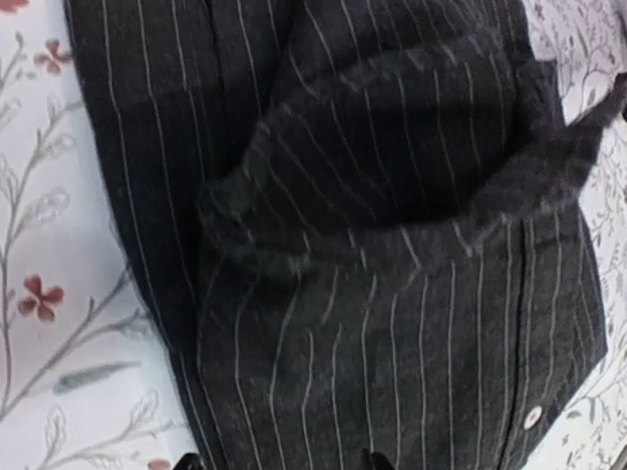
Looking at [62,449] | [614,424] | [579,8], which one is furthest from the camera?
[614,424]

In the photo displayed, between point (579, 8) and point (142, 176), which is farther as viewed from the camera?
point (579, 8)

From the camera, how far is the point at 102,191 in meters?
0.130

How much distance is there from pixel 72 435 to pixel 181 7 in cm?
14.2

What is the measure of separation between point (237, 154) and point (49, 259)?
0.067 meters

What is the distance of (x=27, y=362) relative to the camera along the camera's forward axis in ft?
0.383

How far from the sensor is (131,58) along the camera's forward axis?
0.415 feet

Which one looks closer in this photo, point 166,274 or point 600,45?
point 166,274

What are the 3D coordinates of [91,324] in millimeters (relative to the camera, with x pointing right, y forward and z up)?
(-68, 128, -28)

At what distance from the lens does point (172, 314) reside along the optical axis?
137 millimetres

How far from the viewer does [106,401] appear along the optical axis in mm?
129

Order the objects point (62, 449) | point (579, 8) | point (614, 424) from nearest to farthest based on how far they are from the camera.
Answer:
1. point (62, 449)
2. point (579, 8)
3. point (614, 424)

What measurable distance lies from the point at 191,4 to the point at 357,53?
58mm

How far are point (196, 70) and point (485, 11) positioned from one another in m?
0.166

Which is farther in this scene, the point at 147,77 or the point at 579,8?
the point at 579,8

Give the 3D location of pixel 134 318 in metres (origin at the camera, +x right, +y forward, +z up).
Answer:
(-0.056, 0.135, -0.026)

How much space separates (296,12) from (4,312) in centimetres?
13.4

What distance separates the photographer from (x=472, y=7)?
0.194m

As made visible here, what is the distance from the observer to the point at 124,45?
0.125 m

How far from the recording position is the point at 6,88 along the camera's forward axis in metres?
0.113

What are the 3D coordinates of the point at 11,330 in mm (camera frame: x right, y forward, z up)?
(-89, 114, -28)

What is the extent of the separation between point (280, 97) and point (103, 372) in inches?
4.04

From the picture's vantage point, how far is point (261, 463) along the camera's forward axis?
0.143m
